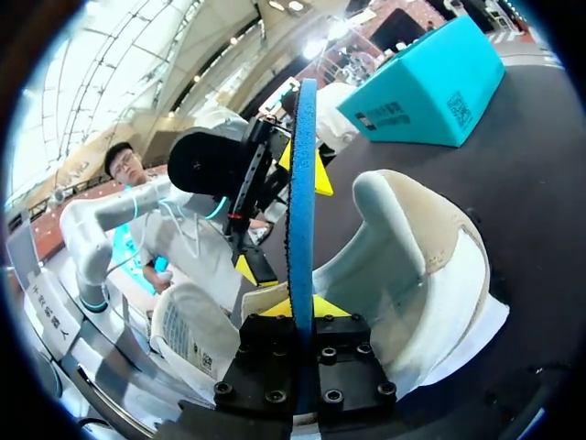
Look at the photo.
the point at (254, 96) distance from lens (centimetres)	535
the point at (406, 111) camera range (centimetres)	23
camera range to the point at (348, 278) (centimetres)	11
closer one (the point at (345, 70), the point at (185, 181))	point at (185, 181)
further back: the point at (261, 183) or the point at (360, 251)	point at (261, 183)
